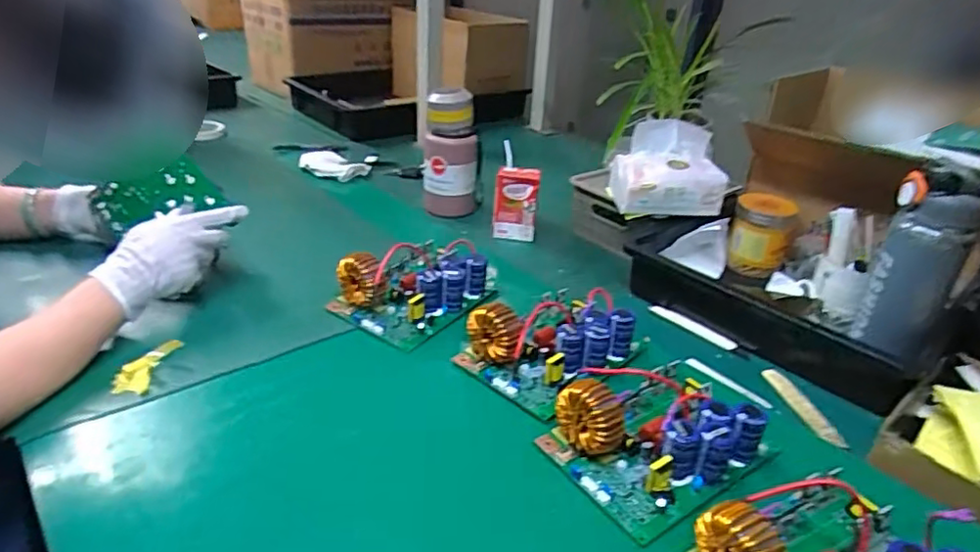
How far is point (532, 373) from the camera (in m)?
0.67
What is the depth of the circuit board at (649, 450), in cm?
57.9
